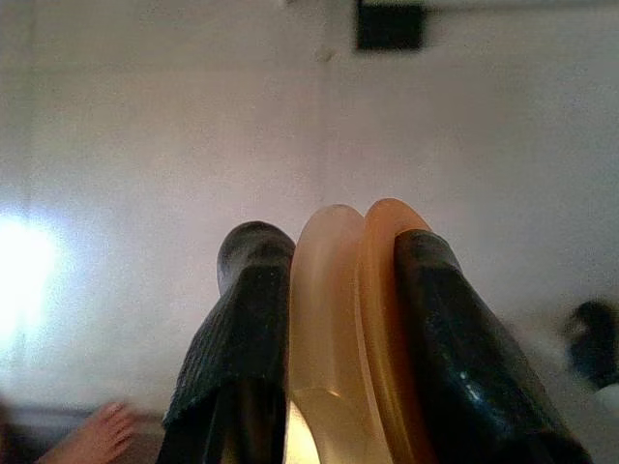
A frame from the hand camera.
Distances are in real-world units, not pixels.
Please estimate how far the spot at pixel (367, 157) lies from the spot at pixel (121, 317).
Looks like 56.1 cm.

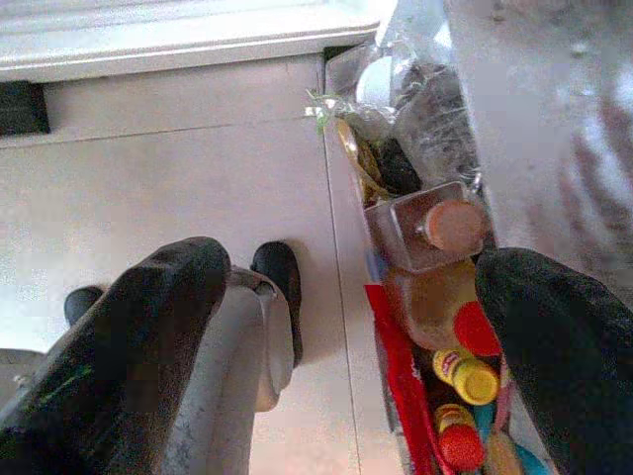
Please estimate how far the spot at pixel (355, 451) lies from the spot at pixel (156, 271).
Looks like 70.2 cm.

